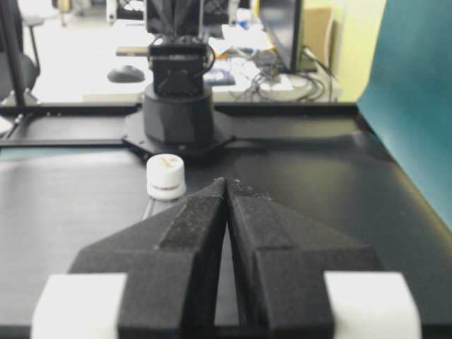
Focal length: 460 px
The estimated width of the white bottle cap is 3.1 cm.
